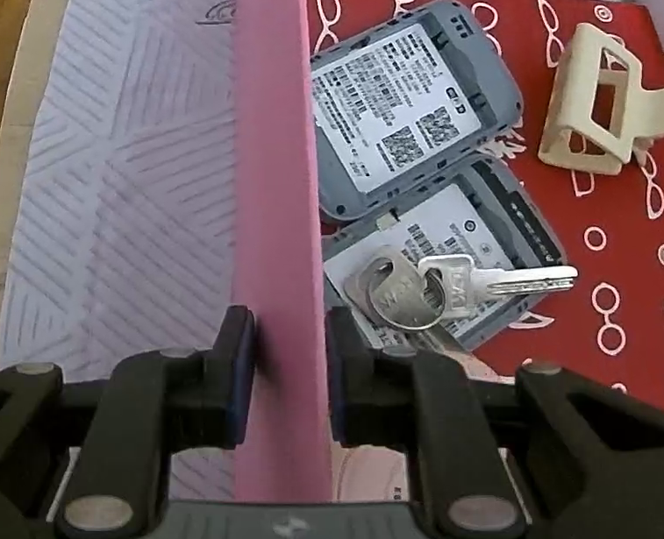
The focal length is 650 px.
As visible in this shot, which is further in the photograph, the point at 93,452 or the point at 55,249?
the point at 55,249

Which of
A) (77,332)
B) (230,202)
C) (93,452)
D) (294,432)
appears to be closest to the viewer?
(93,452)

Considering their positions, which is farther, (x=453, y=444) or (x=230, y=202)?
(x=230, y=202)

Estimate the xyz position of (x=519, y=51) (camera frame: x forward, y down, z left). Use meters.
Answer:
(0.240, -0.084, -0.076)

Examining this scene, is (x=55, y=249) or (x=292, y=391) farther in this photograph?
(x=55, y=249)

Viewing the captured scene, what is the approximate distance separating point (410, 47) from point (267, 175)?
4.05 inches

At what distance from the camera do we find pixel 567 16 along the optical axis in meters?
0.251

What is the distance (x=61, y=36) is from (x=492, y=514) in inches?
8.35

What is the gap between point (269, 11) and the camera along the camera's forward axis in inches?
6.14

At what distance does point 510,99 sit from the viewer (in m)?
0.227

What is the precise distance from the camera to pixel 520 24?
24.3cm

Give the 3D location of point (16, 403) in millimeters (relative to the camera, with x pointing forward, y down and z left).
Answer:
(77, 19, 41)

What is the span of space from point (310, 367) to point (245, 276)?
7.0cm

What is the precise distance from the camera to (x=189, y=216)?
0.671ft

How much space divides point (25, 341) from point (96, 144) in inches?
2.72

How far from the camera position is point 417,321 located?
198 millimetres

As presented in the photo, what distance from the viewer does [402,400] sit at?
0.096m

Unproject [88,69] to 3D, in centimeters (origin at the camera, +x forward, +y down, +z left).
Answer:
(20.7, -6.8, 8.4)

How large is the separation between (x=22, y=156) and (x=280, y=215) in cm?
11.3

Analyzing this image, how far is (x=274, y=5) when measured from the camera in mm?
150

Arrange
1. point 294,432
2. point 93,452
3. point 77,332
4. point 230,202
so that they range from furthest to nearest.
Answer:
1. point 230,202
2. point 77,332
3. point 294,432
4. point 93,452

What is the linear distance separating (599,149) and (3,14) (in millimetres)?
1016

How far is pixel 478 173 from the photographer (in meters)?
0.219
